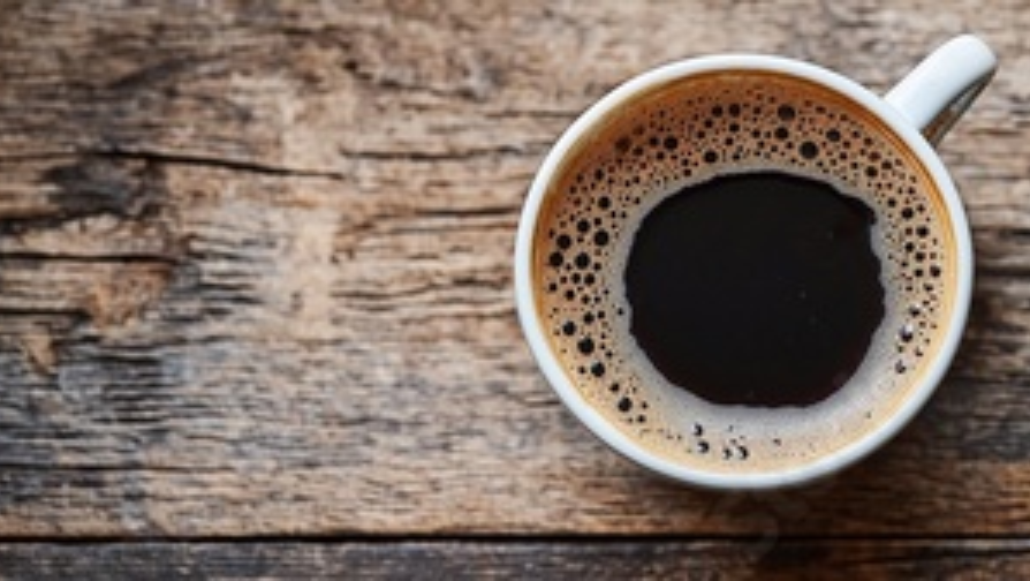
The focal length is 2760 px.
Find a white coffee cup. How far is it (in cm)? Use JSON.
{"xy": [900, 119], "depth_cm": 52.3}
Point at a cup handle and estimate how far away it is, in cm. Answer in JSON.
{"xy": [945, 84], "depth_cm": 52.0}
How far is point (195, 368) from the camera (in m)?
0.583
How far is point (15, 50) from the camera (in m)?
0.587
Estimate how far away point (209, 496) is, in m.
0.582
